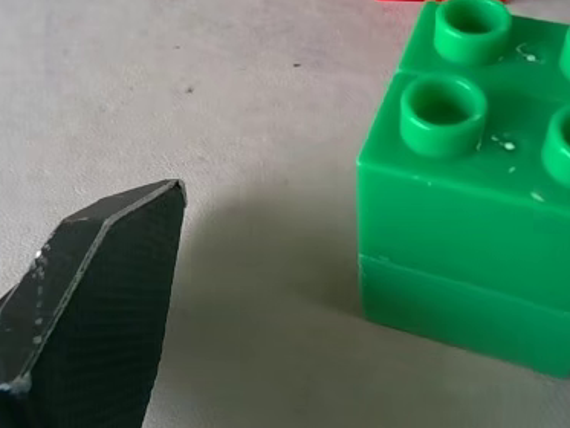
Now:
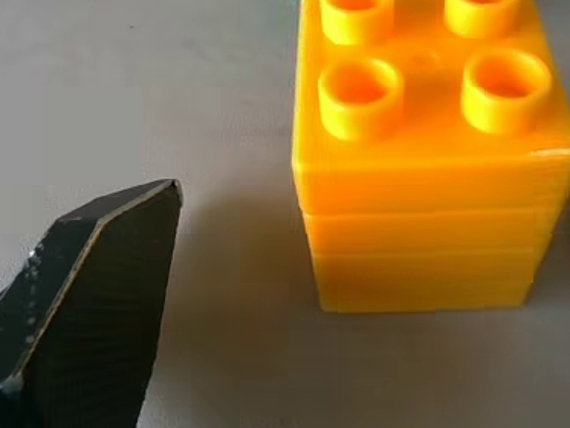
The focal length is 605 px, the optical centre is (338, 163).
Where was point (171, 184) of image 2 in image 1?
on the gripper
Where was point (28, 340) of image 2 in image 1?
on the gripper
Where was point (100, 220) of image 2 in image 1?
on the gripper
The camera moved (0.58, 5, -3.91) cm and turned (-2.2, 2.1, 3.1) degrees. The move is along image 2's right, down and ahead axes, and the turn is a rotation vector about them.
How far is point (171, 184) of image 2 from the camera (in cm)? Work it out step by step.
Same point in image 1: it moves with the camera, so can't triangulate
Depth: about 9.0 cm
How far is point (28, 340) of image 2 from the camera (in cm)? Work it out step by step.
Same point in image 1: it moves with the camera, so can't triangulate
Depth: about 5.8 cm
